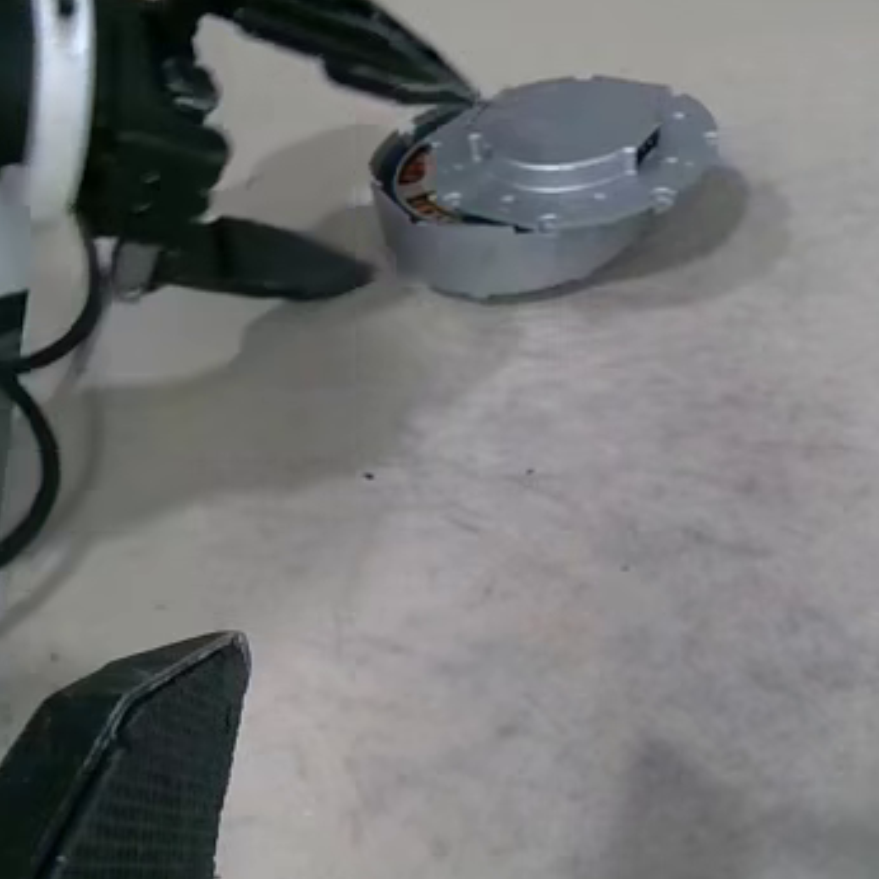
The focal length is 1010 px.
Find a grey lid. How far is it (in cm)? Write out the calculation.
Position in the image: (565, 148)
Edge pixels: (432, 165), (716, 143)
Size in the image = √((716 − 432)² + (165 − 143)²) = 285 px
Real size ≈ 8.5 cm
Distance from the camera = focal length × real size / size in the image = 1010 × 8.5 / 285 = 30.1 cm
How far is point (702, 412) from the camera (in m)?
0.268
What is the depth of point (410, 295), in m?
0.322
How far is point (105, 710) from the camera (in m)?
0.075
